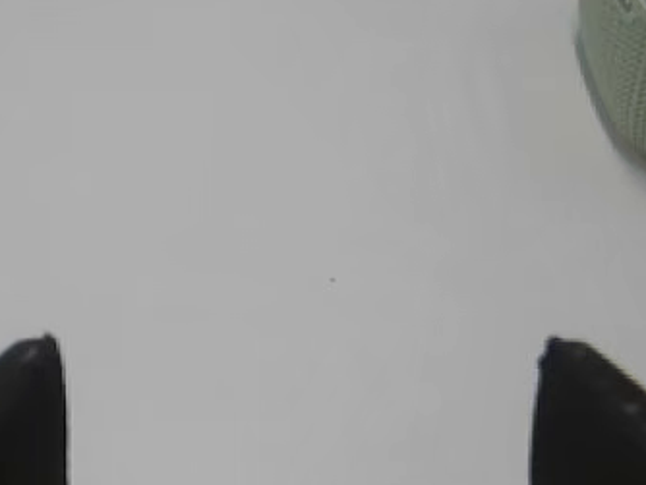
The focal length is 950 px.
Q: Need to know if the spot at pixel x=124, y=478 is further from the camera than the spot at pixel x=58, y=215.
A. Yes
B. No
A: B
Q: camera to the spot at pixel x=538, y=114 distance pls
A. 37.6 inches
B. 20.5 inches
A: B
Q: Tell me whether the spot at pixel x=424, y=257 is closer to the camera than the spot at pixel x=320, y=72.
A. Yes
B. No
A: A
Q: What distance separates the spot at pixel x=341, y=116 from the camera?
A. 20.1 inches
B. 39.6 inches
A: A
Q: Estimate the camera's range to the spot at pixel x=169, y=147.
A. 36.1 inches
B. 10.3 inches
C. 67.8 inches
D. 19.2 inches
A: D
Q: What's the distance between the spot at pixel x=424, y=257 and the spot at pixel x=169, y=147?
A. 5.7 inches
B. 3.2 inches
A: A
